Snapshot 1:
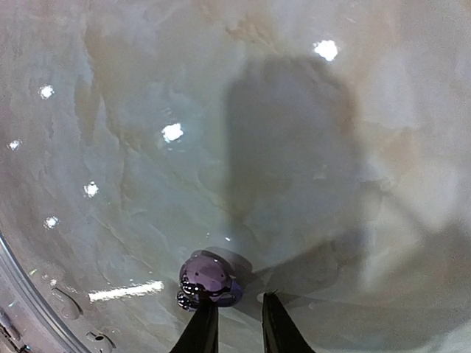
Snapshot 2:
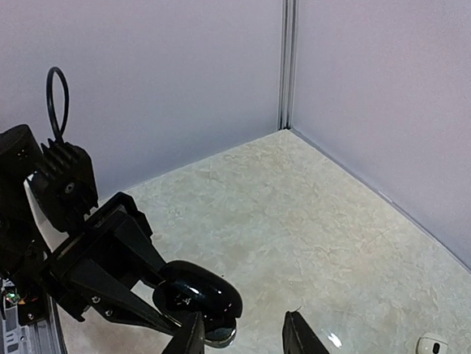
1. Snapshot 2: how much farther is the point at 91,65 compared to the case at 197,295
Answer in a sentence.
It's 345 mm deeper.
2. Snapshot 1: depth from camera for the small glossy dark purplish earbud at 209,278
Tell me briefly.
Close to 89 mm.
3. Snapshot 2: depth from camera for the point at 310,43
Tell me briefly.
636 mm or so.
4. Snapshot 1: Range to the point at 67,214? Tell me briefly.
Maybe 113 mm.
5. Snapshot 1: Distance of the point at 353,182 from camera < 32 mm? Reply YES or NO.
NO.
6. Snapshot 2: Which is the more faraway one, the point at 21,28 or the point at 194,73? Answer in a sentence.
The point at 194,73 is farther.
